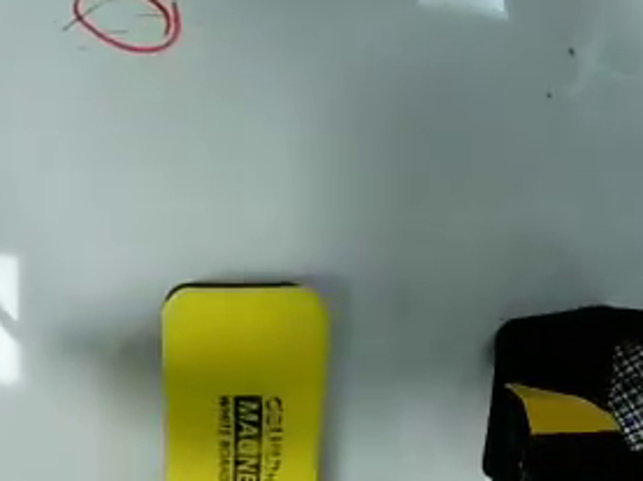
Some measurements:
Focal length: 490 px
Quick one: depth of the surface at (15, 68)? Approximately 14.5 cm.
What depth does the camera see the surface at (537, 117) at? Approximately 20.3 cm.
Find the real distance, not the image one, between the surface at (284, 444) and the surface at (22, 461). Looks like 9.8 cm.
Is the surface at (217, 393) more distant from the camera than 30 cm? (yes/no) No.
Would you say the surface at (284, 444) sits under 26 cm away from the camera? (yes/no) Yes.
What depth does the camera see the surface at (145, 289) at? Looks like 15.8 cm.
